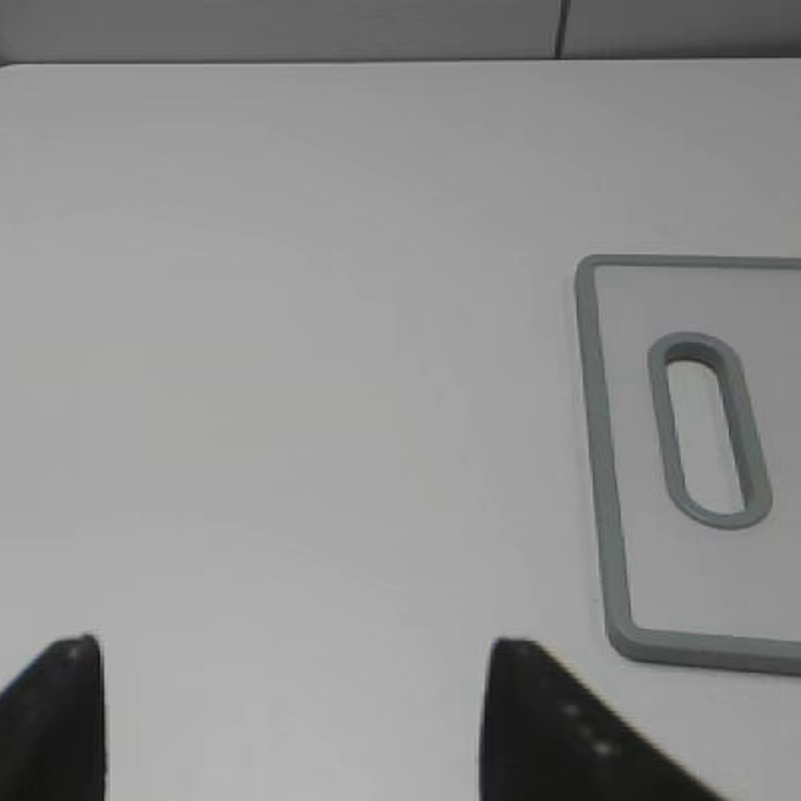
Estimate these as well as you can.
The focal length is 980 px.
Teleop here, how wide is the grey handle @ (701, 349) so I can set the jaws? 0.041 metres
